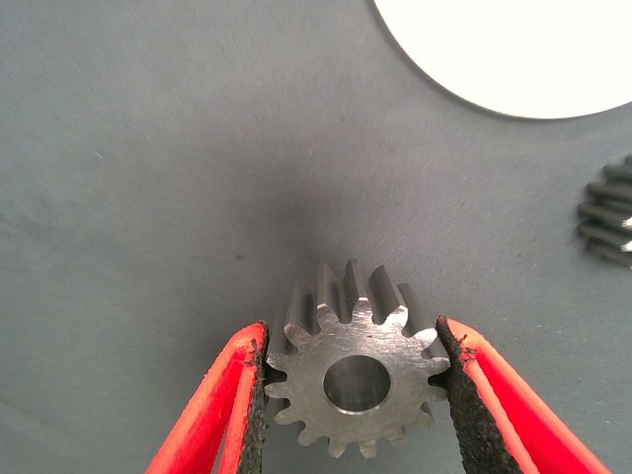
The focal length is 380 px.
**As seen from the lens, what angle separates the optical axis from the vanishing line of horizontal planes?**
76°.

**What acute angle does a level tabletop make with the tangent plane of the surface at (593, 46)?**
1°.

